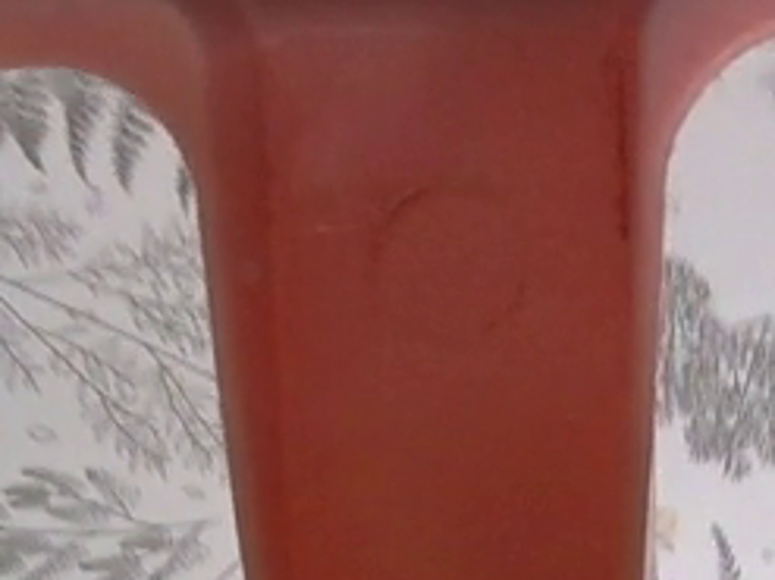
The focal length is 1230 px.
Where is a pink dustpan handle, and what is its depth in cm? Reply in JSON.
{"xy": [431, 161], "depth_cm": 6.6}
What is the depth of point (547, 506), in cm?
7.1
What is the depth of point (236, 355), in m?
0.069
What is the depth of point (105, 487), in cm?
35.9
